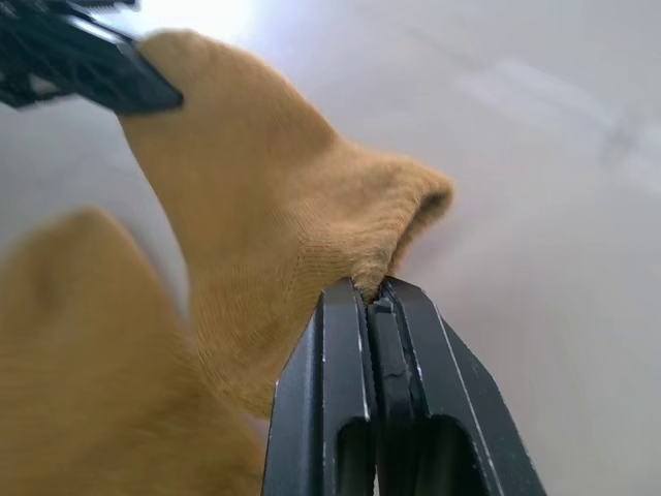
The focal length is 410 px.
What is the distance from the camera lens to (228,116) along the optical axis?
0.502 ft

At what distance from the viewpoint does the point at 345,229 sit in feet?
0.354

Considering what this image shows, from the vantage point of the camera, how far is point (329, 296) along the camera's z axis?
0.259 ft

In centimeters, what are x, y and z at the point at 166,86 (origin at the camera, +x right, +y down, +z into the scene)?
(-6.1, -6.3, 15.6)

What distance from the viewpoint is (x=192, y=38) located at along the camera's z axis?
0.523 ft

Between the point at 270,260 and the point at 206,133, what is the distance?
6.3cm

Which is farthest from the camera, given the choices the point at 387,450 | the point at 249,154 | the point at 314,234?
the point at 249,154

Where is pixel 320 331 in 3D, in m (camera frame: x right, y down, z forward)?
(-0.001, 0.014, 0.069)

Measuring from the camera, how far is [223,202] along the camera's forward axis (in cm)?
15.0

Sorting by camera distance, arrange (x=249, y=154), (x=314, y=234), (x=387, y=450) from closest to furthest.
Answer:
1. (x=387, y=450)
2. (x=314, y=234)
3. (x=249, y=154)

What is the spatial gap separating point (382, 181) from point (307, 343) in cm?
6.3

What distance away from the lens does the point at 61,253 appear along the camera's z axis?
0.170 metres

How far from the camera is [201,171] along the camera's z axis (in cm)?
15.4

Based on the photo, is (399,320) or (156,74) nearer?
(399,320)

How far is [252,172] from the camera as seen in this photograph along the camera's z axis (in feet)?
0.493

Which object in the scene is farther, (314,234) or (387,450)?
(314,234)

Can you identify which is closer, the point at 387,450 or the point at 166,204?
the point at 387,450

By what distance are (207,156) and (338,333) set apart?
0.361 feet

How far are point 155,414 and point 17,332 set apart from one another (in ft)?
0.241

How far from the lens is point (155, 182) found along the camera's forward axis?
158 mm

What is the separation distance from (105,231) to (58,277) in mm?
26

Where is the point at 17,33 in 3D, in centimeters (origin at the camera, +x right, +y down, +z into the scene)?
(-12.5, -8.7, 16.2)

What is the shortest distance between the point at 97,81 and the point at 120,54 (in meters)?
0.015
